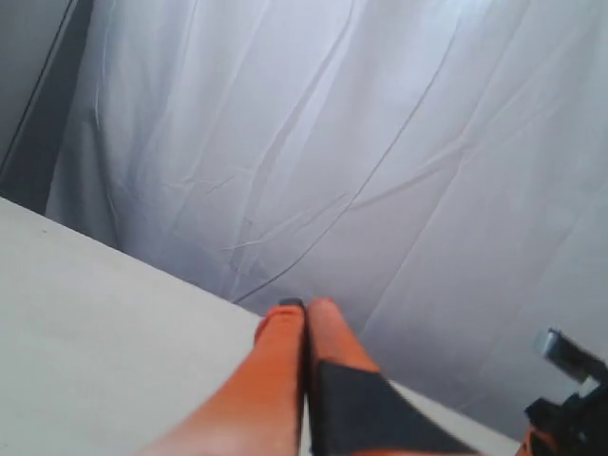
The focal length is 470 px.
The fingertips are 25.6cm off the work surface.
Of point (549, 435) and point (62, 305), point (549, 435) is higher.
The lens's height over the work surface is 30.2cm.
